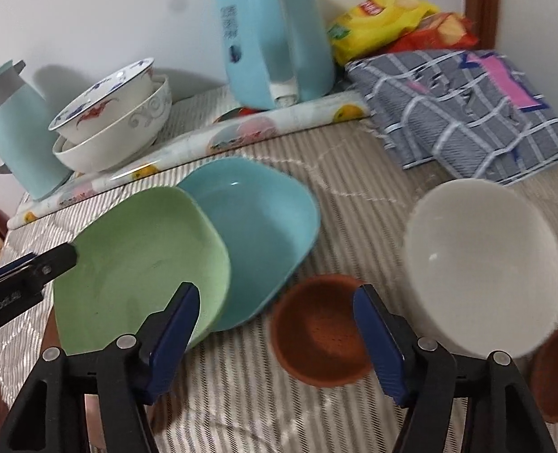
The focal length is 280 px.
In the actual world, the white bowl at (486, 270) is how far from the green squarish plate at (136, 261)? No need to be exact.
29 centimeters
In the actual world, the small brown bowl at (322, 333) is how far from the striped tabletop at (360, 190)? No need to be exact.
13 centimeters
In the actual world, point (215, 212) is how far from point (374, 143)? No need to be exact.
18 centimeters
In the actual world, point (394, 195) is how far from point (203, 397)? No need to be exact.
23 centimeters
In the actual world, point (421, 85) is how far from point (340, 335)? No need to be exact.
25 centimeters
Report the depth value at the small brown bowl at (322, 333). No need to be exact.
17 centimeters
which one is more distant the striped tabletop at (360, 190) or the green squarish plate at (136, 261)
The striped tabletop
